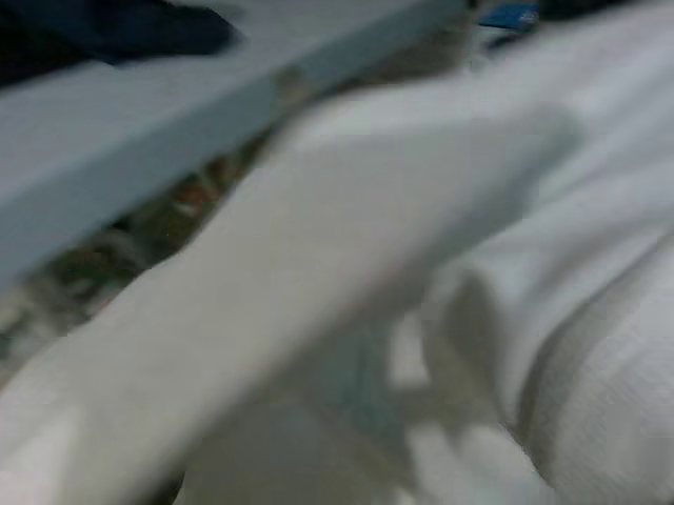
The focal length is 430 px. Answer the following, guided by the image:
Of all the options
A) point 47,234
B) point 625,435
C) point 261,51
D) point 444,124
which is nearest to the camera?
point 625,435

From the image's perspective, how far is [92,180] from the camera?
25.7 centimetres

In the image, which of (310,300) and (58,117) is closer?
(310,300)

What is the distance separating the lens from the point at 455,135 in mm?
108

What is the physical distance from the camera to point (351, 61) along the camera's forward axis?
0.423 m

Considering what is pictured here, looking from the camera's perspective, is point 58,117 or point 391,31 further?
point 391,31

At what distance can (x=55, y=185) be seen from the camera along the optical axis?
0.241 m

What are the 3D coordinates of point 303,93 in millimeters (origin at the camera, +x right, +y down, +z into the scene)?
(-34, -142, 386)

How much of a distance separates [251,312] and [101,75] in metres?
0.342

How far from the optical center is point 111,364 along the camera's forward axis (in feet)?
0.313

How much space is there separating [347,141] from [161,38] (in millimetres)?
322

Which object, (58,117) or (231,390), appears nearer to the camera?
(231,390)

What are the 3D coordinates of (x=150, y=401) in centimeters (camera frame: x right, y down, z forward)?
(-4.0, 3.1, 8.9)

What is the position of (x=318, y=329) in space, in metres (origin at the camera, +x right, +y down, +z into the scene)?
(-0.005, 0.017, 0.095)

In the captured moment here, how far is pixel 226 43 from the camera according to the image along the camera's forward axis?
0.387 meters

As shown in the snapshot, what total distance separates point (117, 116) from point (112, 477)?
0.906 ft

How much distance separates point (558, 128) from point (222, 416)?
0.108 metres

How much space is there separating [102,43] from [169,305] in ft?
1.110

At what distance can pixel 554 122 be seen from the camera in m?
0.113

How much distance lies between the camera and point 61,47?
35.5 centimetres

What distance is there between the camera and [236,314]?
0.322 feet

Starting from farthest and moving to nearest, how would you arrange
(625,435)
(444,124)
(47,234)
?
(47,234) > (444,124) > (625,435)

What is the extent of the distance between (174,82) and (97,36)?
0.254 ft
